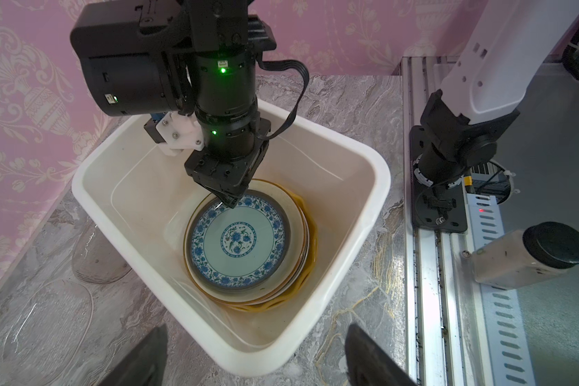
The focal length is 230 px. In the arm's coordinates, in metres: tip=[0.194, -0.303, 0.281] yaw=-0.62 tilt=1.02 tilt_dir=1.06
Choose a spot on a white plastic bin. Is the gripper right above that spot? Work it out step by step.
White plastic bin: pixel (246, 361)
Where the gripper would land: (276, 344)
Error right in the picture ≈ -0.022 m
Error up in the picture ≈ -0.010 m
Picture right, in the arm's axes = (cos(yaw), sin(yaw)) = (cos(-0.62), sin(-0.62)) = (0.814, -0.581)
Picture up, in the arm's axes = (-sin(yaw), cos(yaw)) = (0.581, 0.814)
Move = error right · picture right + error up · picture up = -0.022 · (0.814, -0.581) + (-0.010) · (0.581, 0.814) = (-0.024, 0.005) m
Target = tip + move = (0.194, -0.303) + (-0.024, 0.005) = (0.170, -0.298) m
Distance to move = √((-0.024)² + 0.005²) = 0.025 m
Lined up (within 0.02 m)? 0.025 ≥ 0.02, so no
